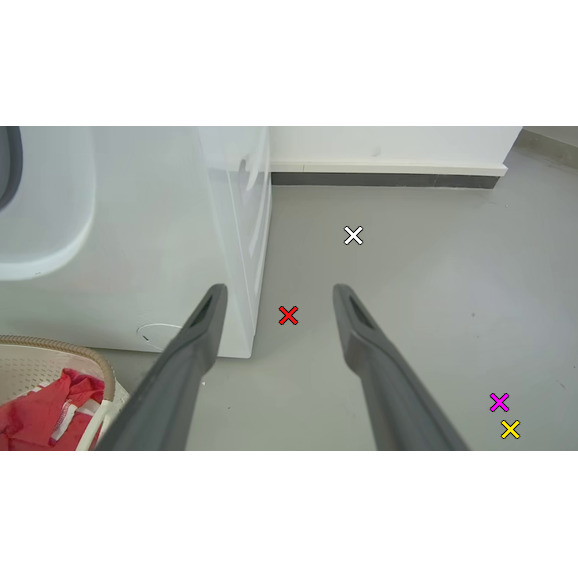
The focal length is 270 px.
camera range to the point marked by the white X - 70.0 centimeters.
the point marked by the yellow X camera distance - 42.3 centimeters.
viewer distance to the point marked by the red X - 55.2 centimeters.
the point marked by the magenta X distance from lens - 44.8 centimeters.
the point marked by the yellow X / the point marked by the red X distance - 40.0 centimeters.
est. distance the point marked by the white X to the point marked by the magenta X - 44.8 centimeters.
